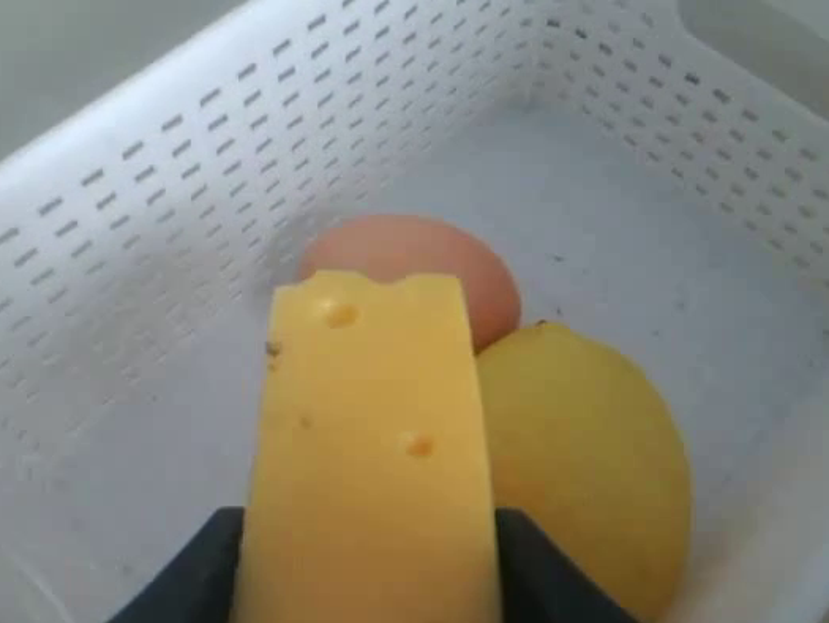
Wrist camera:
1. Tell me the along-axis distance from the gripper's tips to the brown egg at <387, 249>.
Estimated 9.0 cm.
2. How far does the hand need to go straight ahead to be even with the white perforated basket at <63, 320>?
The white perforated basket at <63, 320>: 6.8 cm.
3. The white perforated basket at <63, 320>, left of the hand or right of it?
Easy: left.
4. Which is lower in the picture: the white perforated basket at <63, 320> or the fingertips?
In the picture, the fingertips appear lower than the white perforated basket at <63, 320>.
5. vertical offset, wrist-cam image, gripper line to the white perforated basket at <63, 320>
1.8 cm up.
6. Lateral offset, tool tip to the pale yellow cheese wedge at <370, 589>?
0.1 cm left, more or less.
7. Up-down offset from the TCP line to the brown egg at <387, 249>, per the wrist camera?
Should be 2.9 cm up.
